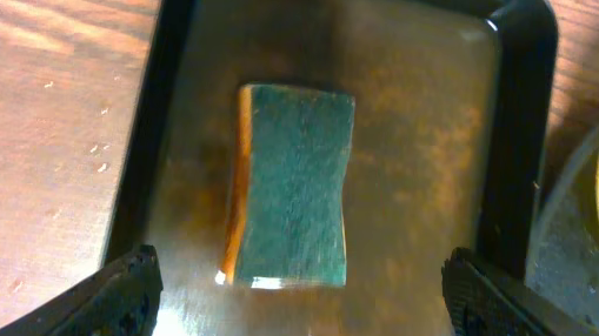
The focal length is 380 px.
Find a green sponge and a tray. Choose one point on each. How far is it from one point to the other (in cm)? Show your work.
Green sponge: at (285, 235), depth ≈ 16.5 cm
Tray: at (304, 4), depth ≈ 20.3 cm
Difference across the image ≈ 11.3 cm
Depth difference = 20.3 - 16.5 = 3.8 cm
Straight-line distance = √(difference across the image² + depth difference²) = √(11.3² + 3.8²) = 11.9 cm
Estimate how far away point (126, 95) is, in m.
0.187
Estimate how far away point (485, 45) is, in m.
0.222
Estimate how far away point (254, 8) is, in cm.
19.8
